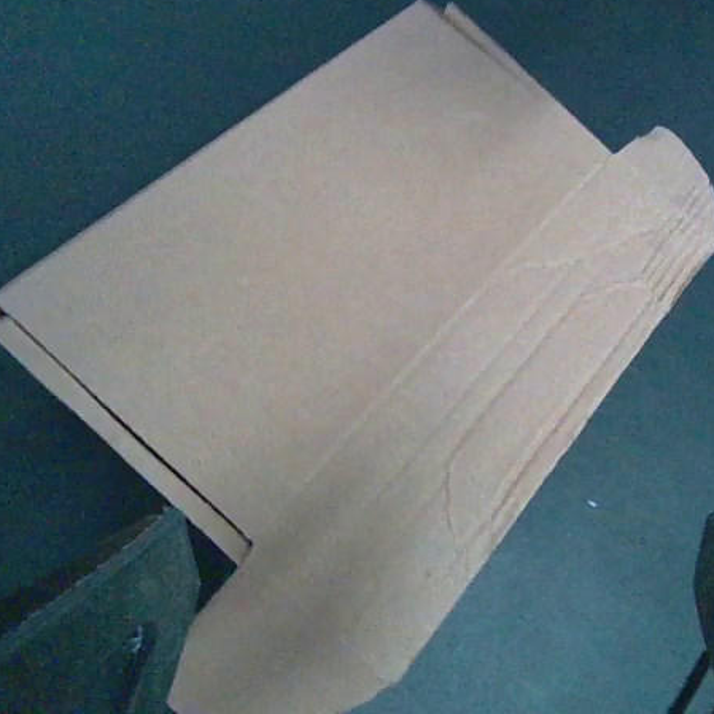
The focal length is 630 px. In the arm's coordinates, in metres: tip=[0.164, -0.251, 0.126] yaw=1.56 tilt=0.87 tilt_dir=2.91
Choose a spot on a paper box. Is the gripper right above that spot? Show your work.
Paper box: pixel (315, 301)
Spot straight below the gripper: (375, 570)
Gap right in the picture ≈ -0.022 m
Gap up in the picture ≈ 0.071 m
Picture right, in the arm's axes = (cos(yaw), sin(yaw)) = (cos(1.56), sin(1.56)) = (0.011, 1.000)
Picture up, in the arm's axes = (-sin(yaw), cos(yaw)) = (-1.000, 0.011)
Move = gap right · picture right + gap up · picture up = -0.022 · (0.011, 1.000) + 0.071 · (-1.000, 0.011) = (-0.071, -0.021) m
Goal = tip + move = (0.164, -0.251) + (-0.071, -0.021) = (0.093, -0.272) m
Distance to move = √((-0.071)² + (-0.021)²) = 0.074 m
Lined up (within 0.02 m)? 0.074 ≥ 0.02, so no
